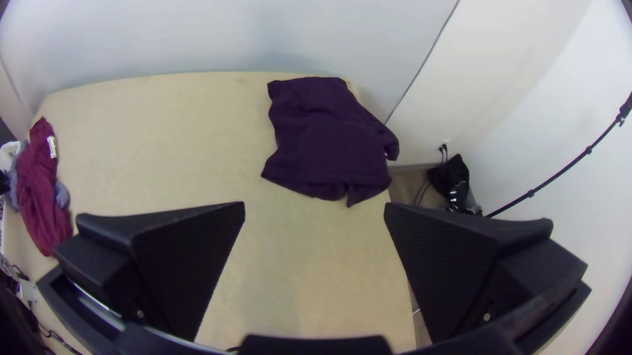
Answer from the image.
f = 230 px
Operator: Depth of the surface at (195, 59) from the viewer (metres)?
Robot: Somewhere near 0.551 metres.
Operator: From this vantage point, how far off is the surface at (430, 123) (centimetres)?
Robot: 104.1 centimetres from the camera.
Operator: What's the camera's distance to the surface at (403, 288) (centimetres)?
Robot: Roughly 34.2 centimetres.
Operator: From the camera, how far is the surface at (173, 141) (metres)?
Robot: It's about 0.408 metres away.
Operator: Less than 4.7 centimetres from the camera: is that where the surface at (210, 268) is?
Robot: no
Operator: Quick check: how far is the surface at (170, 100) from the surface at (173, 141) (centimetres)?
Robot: Roughly 13.2 centimetres.
